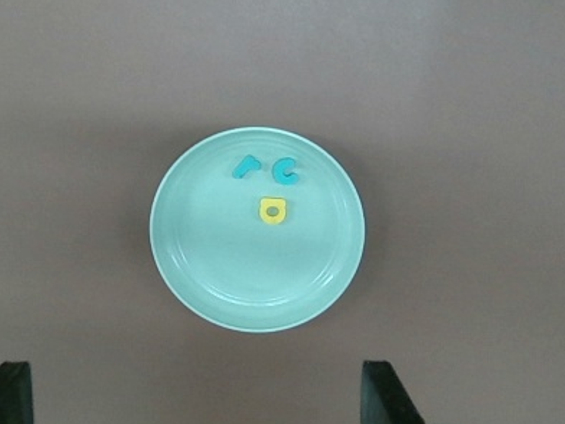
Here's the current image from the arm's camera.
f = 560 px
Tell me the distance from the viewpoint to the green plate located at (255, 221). 536 mm from the camera.
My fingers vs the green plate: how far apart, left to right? Looks like 31 mm right.
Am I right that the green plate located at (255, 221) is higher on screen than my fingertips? Yes.
